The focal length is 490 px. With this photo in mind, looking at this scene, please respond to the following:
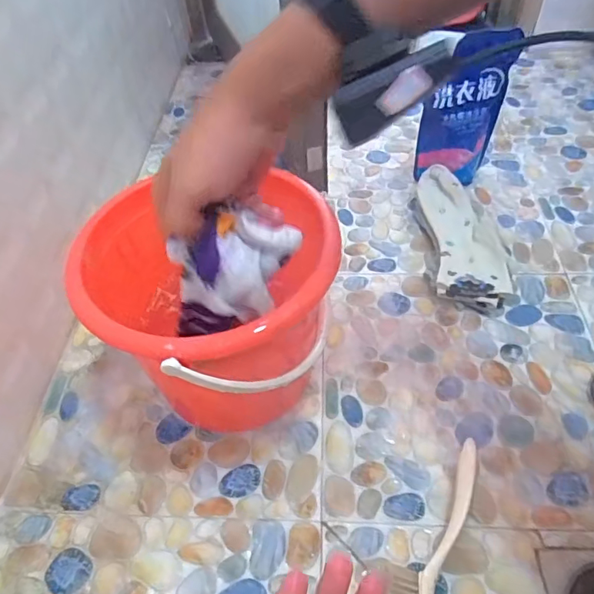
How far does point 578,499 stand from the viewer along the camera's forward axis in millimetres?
443

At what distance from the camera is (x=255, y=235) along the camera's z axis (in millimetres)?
328

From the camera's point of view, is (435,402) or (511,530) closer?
(511,530)

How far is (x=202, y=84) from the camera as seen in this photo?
100.0cm

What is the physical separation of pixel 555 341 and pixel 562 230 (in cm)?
19.1

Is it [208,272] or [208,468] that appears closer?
[208,272]

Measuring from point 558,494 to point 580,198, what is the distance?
1.453ft

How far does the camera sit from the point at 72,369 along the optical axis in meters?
0.567

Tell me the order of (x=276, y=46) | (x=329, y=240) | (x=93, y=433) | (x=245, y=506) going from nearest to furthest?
1. (x=276, y=46)
2. (x=329, y=240)
3. (x=245, y=506)
4. (x=93, y=433)

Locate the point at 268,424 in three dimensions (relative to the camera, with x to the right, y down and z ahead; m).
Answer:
(-0.029, 0.128, 0.496)

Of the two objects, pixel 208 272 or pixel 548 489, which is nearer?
pixel 208 272

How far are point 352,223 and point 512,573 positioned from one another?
1.474 feet

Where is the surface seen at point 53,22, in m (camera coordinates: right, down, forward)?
(-0.280, -0.316, 0.570)

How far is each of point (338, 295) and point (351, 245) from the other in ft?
0.295

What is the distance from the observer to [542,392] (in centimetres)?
50.7

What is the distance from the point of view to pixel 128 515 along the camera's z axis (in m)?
0.449

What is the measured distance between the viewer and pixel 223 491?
1.507ft

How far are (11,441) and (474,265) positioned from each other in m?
0.531

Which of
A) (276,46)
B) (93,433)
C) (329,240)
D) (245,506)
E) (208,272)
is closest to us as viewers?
(276,46)

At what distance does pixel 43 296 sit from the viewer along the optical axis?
1.755 feet

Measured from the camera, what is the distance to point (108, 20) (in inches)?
27.54

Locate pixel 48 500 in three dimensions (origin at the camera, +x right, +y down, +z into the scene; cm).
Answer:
(-23.2, 19.0, 46.2)

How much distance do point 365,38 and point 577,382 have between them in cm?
42.3
